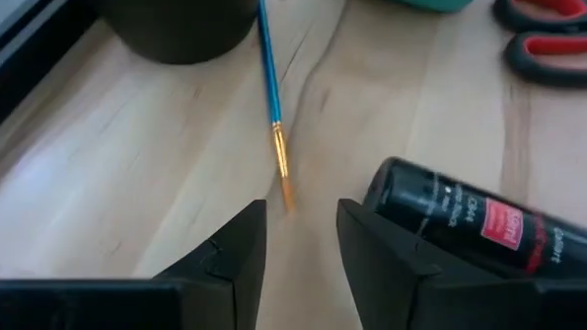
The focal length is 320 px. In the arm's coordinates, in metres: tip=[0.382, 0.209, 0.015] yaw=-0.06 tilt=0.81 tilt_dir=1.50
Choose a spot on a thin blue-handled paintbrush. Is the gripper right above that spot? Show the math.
Thin blue-handled paintbrush: at (263, 25)
Going straight down, the gripper lands at: (298, 229)
Gap right in the image ≈ -0.015 m
Gap up in the image ≈ 0.112 m
Image right, in the arm's axes = (cos(yaw), sin(yaw)) = (cos(-0.06), sin(-0.06)) = (0.998, -0.060)
Image up, in the arm's axes = (-sin(yaw), cos(yaw)) = (0.060, 0.998)
Move = gap right * image right + gap up * image up = -0.015 * (0.998, -0.060) + 0.112 * (0.060, 0.998) = (-0.008, 0.113) m
Target = tip + move = (0.382, 0.209) + (-0.008, 0.113) = (0.374, 0.322) m
Distance to move = sqrt((-0.008)^2 + 0.113^2) = 0.113 m
Lined up (within 0.02 m)? 0.113 >= 0.02, so no
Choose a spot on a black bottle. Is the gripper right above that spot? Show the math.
Black bottle: at (515, 241)
Going straight down, the gripper lands at: (298, 229)
Gap right in the image ≈ 0.068 m
Gap up in the image ≈ -0.012 m
Image right, in the arm's axes = (cos(yaw), sin(yaw)) = (cos(-0.06), sin(-0.06)) = (0.998, -0.060)
Image up, in the arm's axes = (-sin(yaw), cos(yaw)) = (0.060, 0.998)
Move = gap right * image right + gap up * image up = 0.068 * (0.998, -0.060) + (-0.012) * (0.060, 0.998) = (0.067, -0.016) m
Target = tip + move = (0.382, 0.209) + (0.067, -0.016) = (0.449, 0.193) m
Distance to move = sqrt(0.067^2 + (-0.016)^2) = 0.069 m
Lined up (within 0.02 m)? 0.069 >= 0.02, so no
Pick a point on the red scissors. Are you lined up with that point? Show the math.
Red scissors: at (549, 35)
Going straight down, the gripper lands at: (298, 229)
Gap right in the image ≈ 0.138 m
Gap up in the image ≈ 0.101 m
Image right, in the arm's axes = (cos(yaw), sin(yaw)) = (cos(-0.06), sin(-0.06)) = (0.998, -0.060)
Image up, in the arm's axes = (-sin(yaw), cos(yaw)) = (0.060, 0.998)
Move = gap right * image right + gap up * image up = 0.138 * (0.998, -0.060) + 0.101 * (0.060, 0.998) = (0.144, 0.093) m
Target = tip + move = (0.382, 0.209) + (0.144, 0.093) = (0.526, 0.302) m
Distance to move = sqrt(0.144^2 + 0.093^2) = 0.171 m
Lined up (within 0.02 m)? 0.171 >= 0.02, so no
